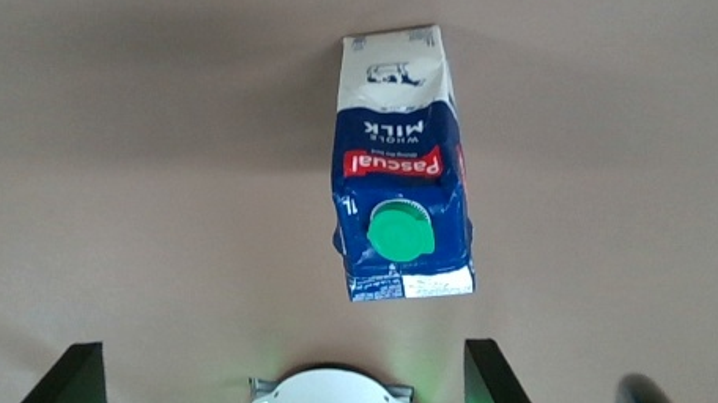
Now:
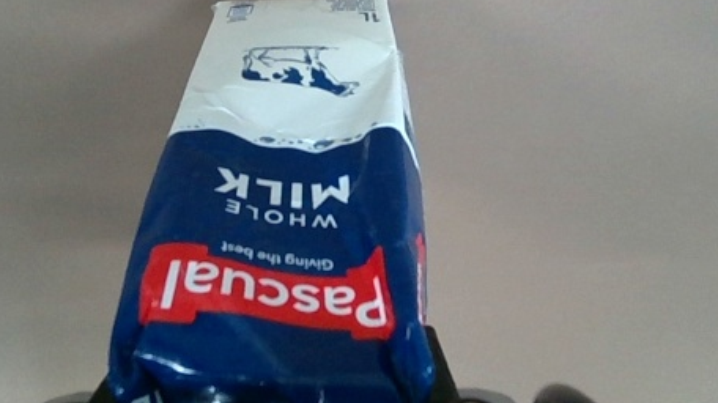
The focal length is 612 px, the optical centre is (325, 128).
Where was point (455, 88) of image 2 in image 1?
[536, 1]
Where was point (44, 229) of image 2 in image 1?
[242, 119]
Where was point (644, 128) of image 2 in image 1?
[687, 21]
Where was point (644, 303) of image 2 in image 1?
[691, 157]
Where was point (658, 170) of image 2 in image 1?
[700, 54]
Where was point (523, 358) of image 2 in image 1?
[593, 202]
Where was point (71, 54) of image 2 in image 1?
out of view
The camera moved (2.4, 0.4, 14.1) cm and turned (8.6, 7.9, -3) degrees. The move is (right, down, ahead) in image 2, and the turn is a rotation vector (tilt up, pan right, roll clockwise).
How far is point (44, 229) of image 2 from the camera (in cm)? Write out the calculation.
In image 1: (242, 119)
Lens distortion: small
Without the rotation = (242, 119) rotated by (-8.6, -7.9, 3) degrees = (151, 206)
Parallax in x = 151 - 44 = 107 px
Pixels from centre = 151 - 325 = -174 px
Depth = (focal length * move right - pixels from centre * move ahead) / parallax = (612 * 2.4 - (-174) * 14.1) / 107 = (1468.8 - (-2453.4)) / 107 = 3922.2 / 107 = 36.7 cm
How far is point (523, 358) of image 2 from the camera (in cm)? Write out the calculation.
In image 1: (593, 202)
Lens distortion: small
Without the rotation = (593, 202) rotated by (-8.6, -7.9, 3) degrees = (498, 303)
Parallax in y = 303 - 358 = -55 px
Pixels from centre = 303 - 128 = 175 px
Depth = (focal length * move down - pixels from centre * move ahead) / parallax = (612 * 0.4 - 175 * 14.1) / (-55) = (244.8 - 2467.5) / (-55) = -2222.7 / (-55) = 40.4 cm
